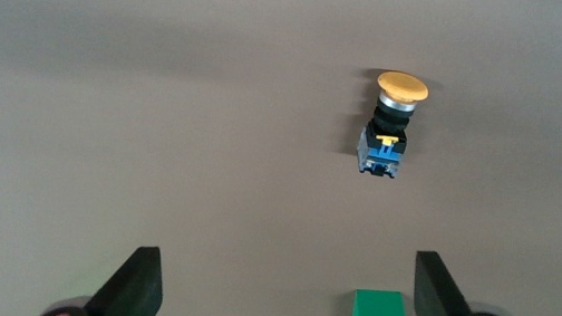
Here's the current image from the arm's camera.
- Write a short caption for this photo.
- A yellow-topped push button and a green block lie on a plain surface in front of a gripper.
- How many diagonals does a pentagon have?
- Five
- Work out how far left or right the button at pixel (388, 128) is from the claw.
- 2.6 inches right.
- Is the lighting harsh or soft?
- Fairly soft
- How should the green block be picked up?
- Grip it gently by opposite sides
